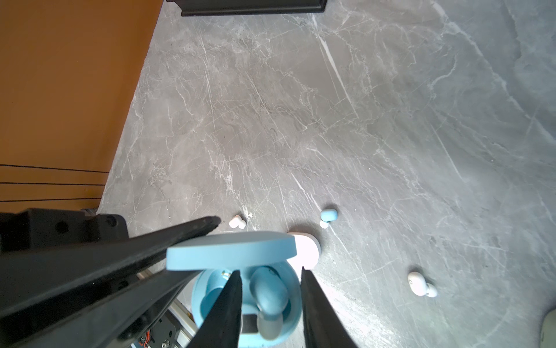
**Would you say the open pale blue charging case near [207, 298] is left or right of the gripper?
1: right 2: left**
2

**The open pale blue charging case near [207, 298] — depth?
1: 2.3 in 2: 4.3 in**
2

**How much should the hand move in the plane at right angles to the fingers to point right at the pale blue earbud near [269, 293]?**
Left: 0.1 in and down: 0.2 in

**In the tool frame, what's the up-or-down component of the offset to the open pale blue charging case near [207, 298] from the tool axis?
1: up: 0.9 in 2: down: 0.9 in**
2

